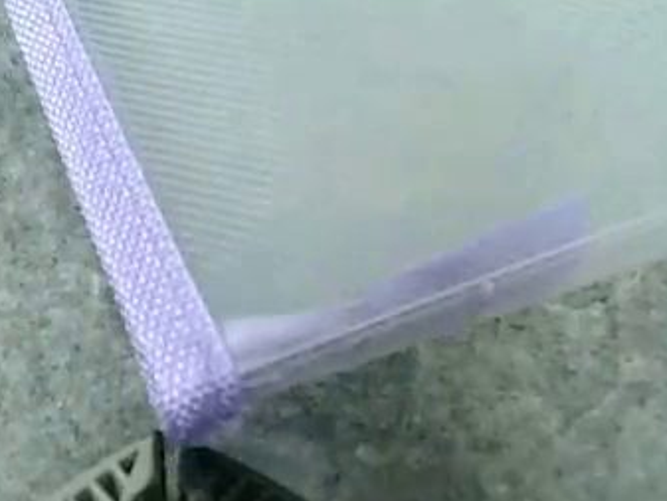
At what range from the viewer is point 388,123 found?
15.2 centimetres

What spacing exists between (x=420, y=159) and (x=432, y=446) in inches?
1.82

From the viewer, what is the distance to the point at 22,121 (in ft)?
0.453

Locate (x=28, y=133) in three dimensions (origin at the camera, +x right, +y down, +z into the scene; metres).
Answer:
(-0.048, -0.018, 0.138)

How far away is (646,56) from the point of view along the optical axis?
162mm

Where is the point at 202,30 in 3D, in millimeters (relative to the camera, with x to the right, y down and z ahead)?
(-22, -36, 149)

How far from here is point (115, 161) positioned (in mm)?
135

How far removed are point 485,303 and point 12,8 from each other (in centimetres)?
8.8

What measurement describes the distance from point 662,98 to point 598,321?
39 millimetres

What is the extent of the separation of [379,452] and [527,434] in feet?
0.081

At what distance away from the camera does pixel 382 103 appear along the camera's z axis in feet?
0.499

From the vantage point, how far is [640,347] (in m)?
0.152

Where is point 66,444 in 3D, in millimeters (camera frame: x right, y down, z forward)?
(-40, 29, 131)

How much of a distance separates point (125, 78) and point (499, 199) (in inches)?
2.49

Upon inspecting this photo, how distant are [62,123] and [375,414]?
66mm

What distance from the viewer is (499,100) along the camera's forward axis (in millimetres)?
156

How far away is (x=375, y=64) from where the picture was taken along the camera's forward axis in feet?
0.504

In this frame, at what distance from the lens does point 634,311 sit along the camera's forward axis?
153mm
